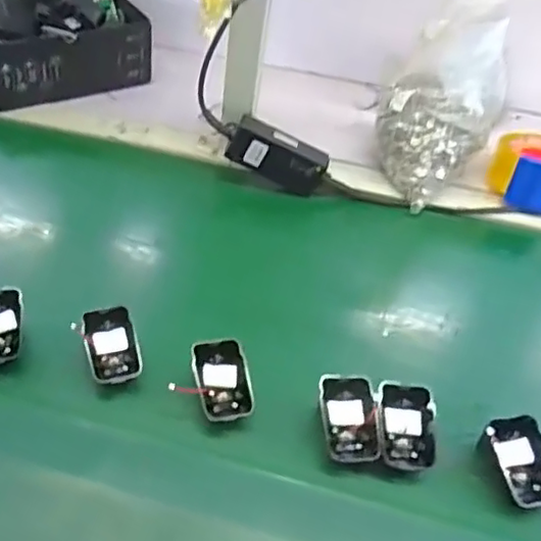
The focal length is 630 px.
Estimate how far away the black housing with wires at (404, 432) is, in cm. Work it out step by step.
Edge pixels: (407, 384), (407, 472)
Real size ~ 7.1 cm
Apparent size = 472 - 384 = 88 px
Distance from the camera = focal length * real size / apparent size = 630 * 7.1 / 88 = 50.8 cm
